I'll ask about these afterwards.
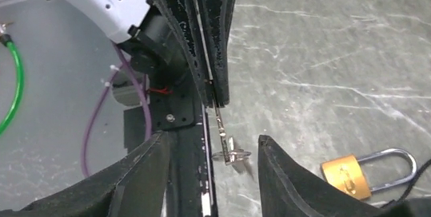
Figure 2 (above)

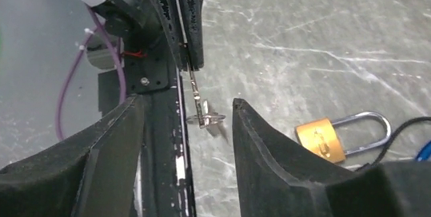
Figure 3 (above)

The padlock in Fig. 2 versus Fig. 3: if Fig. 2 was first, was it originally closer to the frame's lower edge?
yes

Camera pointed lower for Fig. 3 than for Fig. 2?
yes

